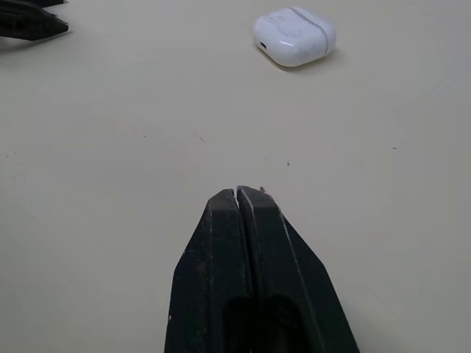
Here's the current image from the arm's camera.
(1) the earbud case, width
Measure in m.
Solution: About 0.050 m
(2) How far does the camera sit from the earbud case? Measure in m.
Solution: About 0.211 m
